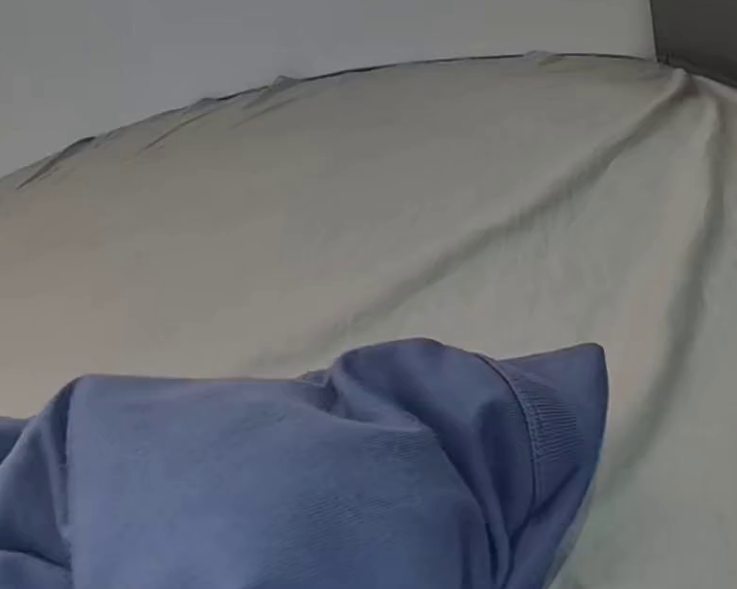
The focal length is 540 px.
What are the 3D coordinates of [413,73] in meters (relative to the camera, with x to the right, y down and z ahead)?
(0.077, -0.402, 0.940)

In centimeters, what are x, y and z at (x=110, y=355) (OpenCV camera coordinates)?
(-14.0, 2.7, 27.2)

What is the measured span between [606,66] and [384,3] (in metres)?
0.469

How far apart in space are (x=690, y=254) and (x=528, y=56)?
0.907m

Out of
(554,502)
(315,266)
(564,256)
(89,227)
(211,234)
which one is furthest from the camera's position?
(89,227)

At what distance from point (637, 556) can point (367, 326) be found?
0.152 meters

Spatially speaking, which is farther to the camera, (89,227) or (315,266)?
(89,227)

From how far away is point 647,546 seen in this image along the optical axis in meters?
0.124

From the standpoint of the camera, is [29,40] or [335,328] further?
[29,40]

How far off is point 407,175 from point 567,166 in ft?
0.394

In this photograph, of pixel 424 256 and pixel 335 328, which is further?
pixel 424 256

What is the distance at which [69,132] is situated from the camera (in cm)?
120.1

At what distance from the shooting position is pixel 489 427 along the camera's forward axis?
0.112 meters

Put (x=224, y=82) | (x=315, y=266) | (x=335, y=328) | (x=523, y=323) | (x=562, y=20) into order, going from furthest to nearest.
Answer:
(x=224, y=82) → (x=562, y=20) → (x=315, y=266) → (x=335, y=328) → (x=523, y=323)

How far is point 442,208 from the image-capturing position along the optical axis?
1.144 feet

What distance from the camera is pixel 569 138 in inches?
18.09

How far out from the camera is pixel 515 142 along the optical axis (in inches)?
18.06

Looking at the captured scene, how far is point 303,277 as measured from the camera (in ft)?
0.977

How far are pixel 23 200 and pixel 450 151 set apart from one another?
745mm

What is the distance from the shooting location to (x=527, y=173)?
386mm

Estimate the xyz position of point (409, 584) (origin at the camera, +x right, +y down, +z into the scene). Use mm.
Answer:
(7, 50, 83)

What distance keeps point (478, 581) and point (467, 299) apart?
164 mm

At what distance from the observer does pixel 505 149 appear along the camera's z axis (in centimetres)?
44.7
